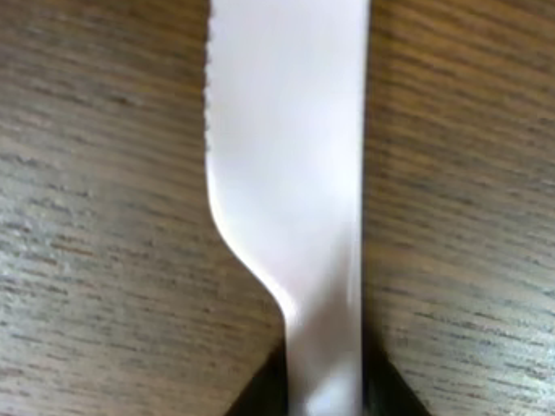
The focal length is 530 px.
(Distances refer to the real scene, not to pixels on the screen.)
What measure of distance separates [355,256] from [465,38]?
1.44 inches

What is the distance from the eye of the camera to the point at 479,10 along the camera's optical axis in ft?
0.222

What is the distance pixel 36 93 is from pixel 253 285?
4.4 centimetres

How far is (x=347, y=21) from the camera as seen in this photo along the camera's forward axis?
0.069 metres

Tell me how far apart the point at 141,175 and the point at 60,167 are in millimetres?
12

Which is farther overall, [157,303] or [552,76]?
[157,303]

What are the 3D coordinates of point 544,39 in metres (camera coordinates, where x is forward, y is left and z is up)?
(0.068, -0.037, 0.023)

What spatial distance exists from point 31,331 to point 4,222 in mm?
21

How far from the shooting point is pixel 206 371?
97 millimetres

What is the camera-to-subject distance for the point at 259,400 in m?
0.077

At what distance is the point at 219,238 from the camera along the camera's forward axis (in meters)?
0.086

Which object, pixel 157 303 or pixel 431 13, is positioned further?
pixel 157 303

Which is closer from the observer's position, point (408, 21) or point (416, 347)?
point (408, 21)

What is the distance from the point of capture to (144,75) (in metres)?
0.076

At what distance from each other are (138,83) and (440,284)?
56mm

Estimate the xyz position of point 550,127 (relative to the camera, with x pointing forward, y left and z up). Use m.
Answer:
(0.073, -0.040, 0.012)

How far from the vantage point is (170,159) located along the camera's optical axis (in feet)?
0.266

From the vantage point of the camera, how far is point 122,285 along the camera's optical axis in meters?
0.091

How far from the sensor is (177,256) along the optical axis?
0.289 ft

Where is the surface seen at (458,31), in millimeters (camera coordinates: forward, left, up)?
(69, -25, 24)
